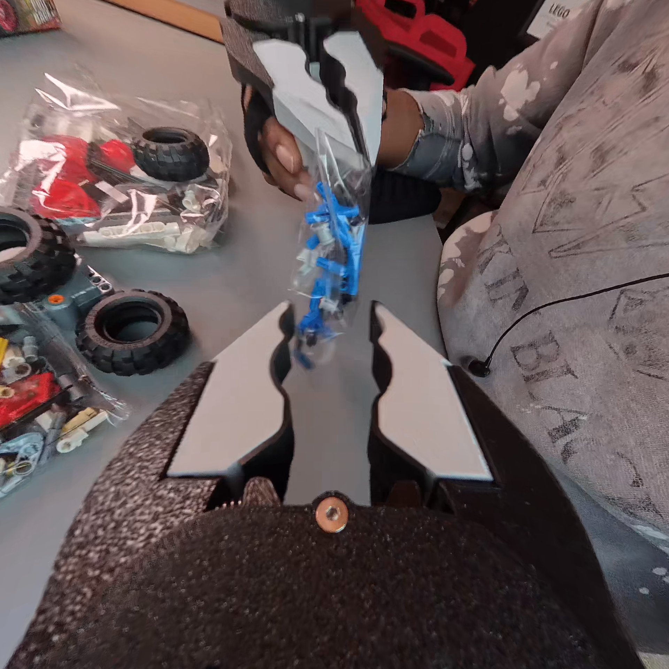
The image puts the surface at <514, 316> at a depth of twenty-one centimetres.
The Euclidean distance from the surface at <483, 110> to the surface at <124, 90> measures forty-two centimetres.
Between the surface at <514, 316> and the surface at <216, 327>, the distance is twenty-two centimetres.
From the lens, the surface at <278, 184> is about twenty-one centimetres away.
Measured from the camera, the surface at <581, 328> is seventeen centimetres away.
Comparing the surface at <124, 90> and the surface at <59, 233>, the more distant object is the surface at <124, 90>.
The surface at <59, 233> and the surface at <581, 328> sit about thirty centimetres from each other.
